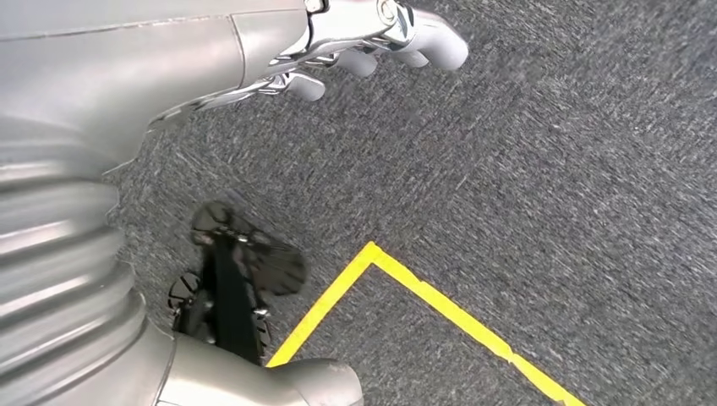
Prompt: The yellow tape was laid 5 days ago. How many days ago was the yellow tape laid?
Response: The yellow tape was laid 5 days ago.

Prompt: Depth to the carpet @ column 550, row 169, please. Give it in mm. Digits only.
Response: 513

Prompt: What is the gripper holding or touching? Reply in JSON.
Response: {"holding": null, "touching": null}

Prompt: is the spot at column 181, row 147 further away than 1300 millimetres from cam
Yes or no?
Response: no

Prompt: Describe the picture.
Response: A silver-grey robotic hand extends over dark grey carpet marked with an angled strip of yellow tape, with a black wheeled base at the lower left.

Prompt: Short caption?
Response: Robot hand above grey carpet

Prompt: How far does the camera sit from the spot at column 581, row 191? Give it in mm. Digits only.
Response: 512

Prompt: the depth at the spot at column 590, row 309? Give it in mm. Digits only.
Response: 528

